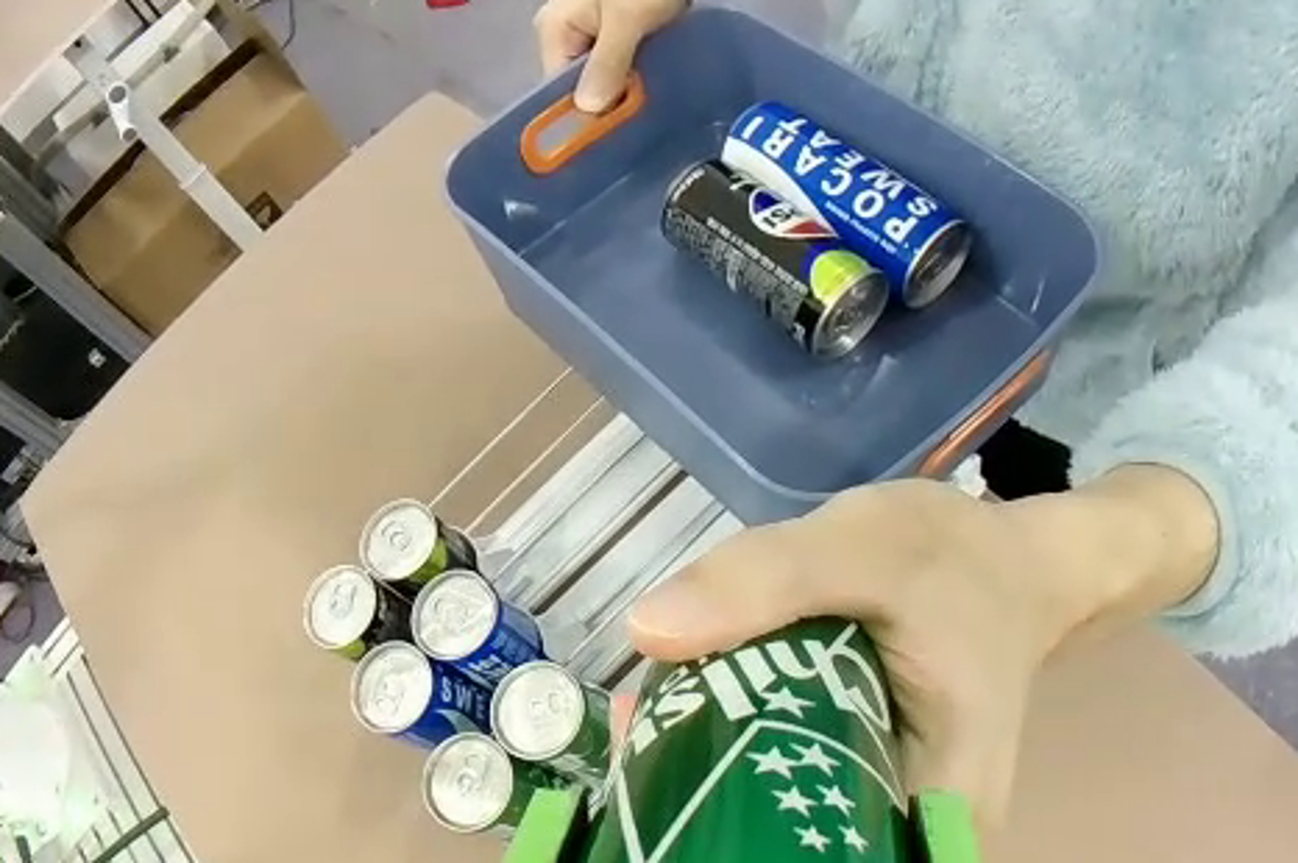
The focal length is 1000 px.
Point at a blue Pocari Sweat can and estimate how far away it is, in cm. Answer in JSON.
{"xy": [413, 700], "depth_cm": 52.4}
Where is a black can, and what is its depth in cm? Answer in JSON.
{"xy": [772, 254], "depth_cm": 44.9}
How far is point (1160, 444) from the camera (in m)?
0.278
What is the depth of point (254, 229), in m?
1.819
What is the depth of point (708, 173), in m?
0.471
